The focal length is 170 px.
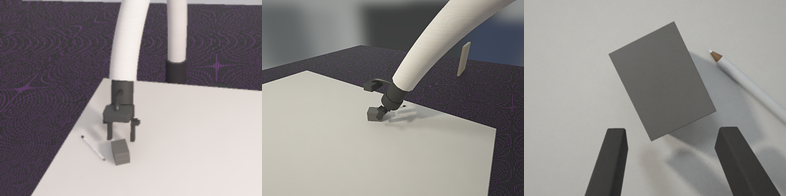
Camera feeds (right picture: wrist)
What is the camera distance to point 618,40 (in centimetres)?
12.9

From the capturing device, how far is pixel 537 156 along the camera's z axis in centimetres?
13.6

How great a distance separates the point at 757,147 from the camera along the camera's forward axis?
0.13 m

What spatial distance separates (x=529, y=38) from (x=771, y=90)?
191 millimetres

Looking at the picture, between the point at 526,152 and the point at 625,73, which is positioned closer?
the point at 625,73

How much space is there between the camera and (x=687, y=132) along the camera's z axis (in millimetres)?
131

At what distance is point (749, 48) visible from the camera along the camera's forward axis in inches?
4.98

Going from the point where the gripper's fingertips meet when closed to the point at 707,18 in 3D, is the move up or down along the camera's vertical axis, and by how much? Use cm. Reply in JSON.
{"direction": "up", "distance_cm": 8.4}

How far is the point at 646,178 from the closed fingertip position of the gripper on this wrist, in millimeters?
54

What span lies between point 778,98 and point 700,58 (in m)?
0.07

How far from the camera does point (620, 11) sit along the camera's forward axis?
0.13 m

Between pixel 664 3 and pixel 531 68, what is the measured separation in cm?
11.5

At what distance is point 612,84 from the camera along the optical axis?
0.430 ft

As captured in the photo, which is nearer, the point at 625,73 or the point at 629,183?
the point at 625,73

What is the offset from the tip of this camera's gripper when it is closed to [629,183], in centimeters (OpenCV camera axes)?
(-3.0, 4.4, 3.3)

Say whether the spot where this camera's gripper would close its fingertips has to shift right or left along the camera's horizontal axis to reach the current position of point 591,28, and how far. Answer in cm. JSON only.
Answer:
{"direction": "left", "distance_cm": 5.9}

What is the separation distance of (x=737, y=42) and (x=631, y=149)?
0.383ft

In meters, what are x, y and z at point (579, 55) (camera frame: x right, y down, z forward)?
(-0.059, -0.033, 0.131)

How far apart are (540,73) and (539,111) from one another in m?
0.03

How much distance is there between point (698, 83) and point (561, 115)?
109 millimetres

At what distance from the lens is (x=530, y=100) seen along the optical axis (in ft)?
0.44

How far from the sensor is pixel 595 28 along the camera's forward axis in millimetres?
129

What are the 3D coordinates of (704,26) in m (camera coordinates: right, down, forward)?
(0.038, -0.054, 0.127)

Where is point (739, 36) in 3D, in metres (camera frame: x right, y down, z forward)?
(0.064, -0.047, 0.126)

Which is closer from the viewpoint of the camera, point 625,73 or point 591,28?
point 625,73
